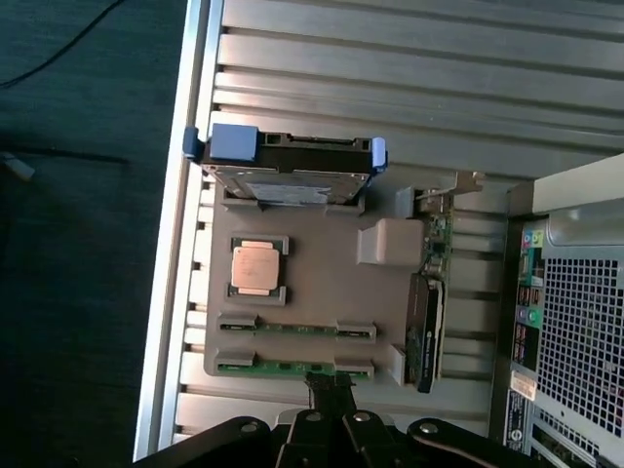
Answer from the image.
Prompt: Estimate depth: the spot at [87, 27]. Roughly is fine.
Response: about 1.3 meters

Prompt: I want to know how far the spot at [77, 16] is from the camera. Roughly is fine.
Response: about 1.3 meters

Prompt: Quick one: depth of the spot at [159, 195]? Roughly is fine.
Response: about 1.2 meters

Prompt: Quick one: depth of the spot at [163, 349]? Roughly is fine.
Response: about 0.4 meters

Prompt: What's the depth to the spot at [31, 84]? Roughly is fine.
Response: about 1.3 meters

Prompt: farther from camera: the spot at [97, 116] than the spot at [595, 411]?
Response: yes

